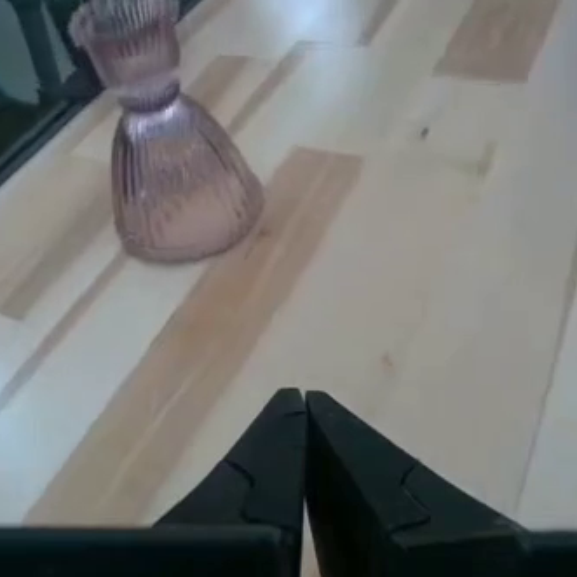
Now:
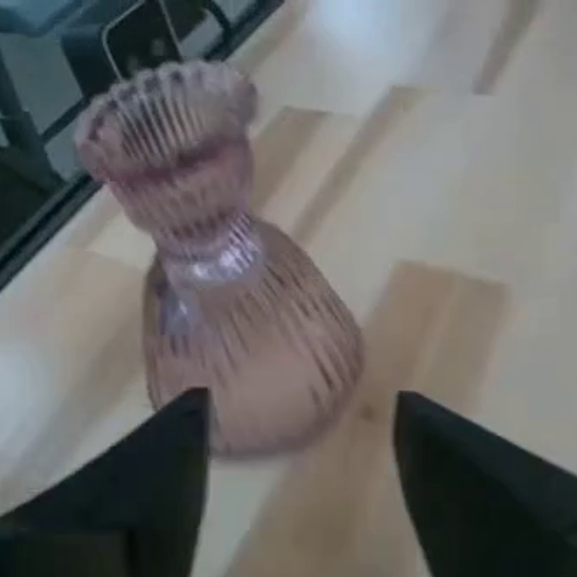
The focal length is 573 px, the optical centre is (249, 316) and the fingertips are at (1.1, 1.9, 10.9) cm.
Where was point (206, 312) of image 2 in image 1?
[154, 156]
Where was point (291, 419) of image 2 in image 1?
[212, 236]
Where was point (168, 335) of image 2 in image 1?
[128, 176]
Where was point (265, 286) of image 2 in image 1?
[197, 142]
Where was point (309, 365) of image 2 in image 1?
[225, 201]
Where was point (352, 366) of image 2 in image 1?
[254, 208]
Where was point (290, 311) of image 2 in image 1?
[213, 163]
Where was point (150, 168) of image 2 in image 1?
[118, 39]
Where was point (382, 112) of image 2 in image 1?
[291, 58]
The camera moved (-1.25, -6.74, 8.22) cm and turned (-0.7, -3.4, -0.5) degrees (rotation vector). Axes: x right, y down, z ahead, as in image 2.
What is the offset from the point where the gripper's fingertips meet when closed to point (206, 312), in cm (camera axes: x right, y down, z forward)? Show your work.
In image 1: (154, 156)
Lens distortion: small
Without the rotation = (154, 156) rotated by (0.7, 3.4, 0.5) degrees = (190, 149)
Shift in y = 149 - 312 = -163 px
Pixels from centre = 149 - 316 = -167 px
Depth = (focal length × move down - pixels from centre × move ahead) / shift = (573 × (-6.74) - (-167) × 8.22) / (-163) = (-3862.02 - (-1372.74)) / (-163) = -2489.28 / (-163) = 15.3 cm
Right of the camera = (x - centre x) × depth / focal length = (206 - 249) × 15.3 / 573 = -1.1 cm
Down from the camera = (y - centre y) × depth / focal length = (312 - 316) × 15.3 / 573 = -0.1 cm
Offset = (right, down, depth) - fingertips = (-1.1, -0.1, 15.3) - (1.1, 1.9, 10.9) = (-2.2, -2.0, 4.4) cm
Would the fingertips close on that exact spot? no
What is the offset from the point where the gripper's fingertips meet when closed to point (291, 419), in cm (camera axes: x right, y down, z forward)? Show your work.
In image 1: (212, 236)
Lens distortion: small
Without the rotation = (212, 236) rotated by (0.7, 3.4, 0.5) degrees = (247, 229)
Shift in y = 229 - 419 = -190 px
Pixels from centre = 229 - 316 = -87 px
Depth = (focal length × move down - pixels from centre × move ahead) / shift = (573 × (-6.74) - (-87) × 8.22) / (-190) = (-3862.02 - (-715.14)) / (-190) = -3146.88 / (-190) = 16.6 cm
Right of the camera = (x - centre x) × depth / focal length = (291 - 249) × 16.6 / 573 = 1.2 cm
Down from the camera = (y - centre y) × depth / focal length = (419 - 316) × 16.6 / 573 = 3.0 cm
Offset = (right, down, depth) - fingertips = (1.2, 3.0, 16.6) - (1.1, 1.9, 10.9) = (0.1, 1.1, 5.7) cm
Would the fingertips close on that exact spot? no
